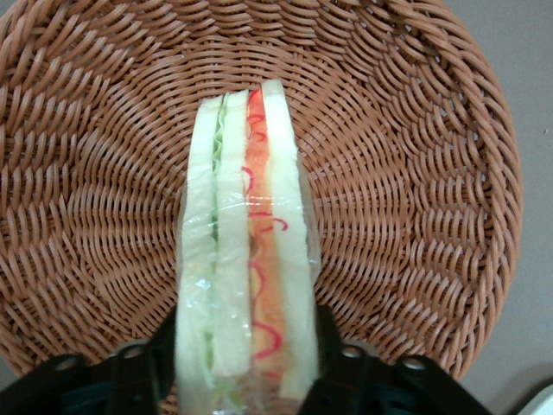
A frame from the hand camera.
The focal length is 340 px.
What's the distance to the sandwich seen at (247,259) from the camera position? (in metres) 0.125 m
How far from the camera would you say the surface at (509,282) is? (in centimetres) 16.7 cm
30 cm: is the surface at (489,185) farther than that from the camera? nope
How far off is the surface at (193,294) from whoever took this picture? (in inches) 4.7 in
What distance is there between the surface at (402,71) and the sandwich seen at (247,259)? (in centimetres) 12.9 cm
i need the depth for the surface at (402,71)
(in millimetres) 175 mm
